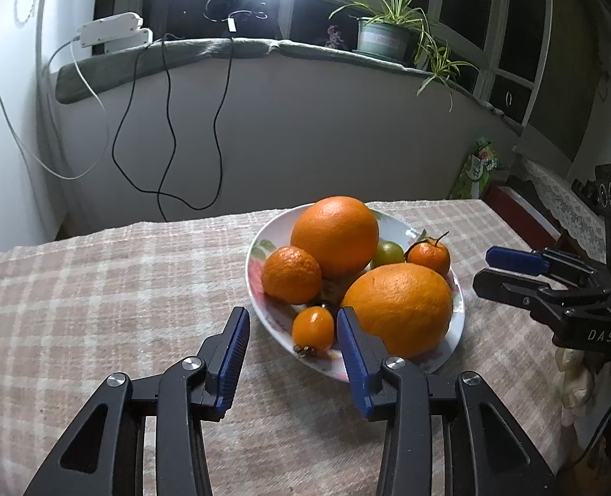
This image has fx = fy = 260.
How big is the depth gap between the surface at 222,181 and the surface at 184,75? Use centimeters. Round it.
19 cm
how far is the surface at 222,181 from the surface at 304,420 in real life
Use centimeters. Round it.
50 cm
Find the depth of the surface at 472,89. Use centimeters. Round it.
144 cm
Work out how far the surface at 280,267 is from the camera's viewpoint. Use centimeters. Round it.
15 cm
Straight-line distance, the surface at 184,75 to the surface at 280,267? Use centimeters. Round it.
41 cm
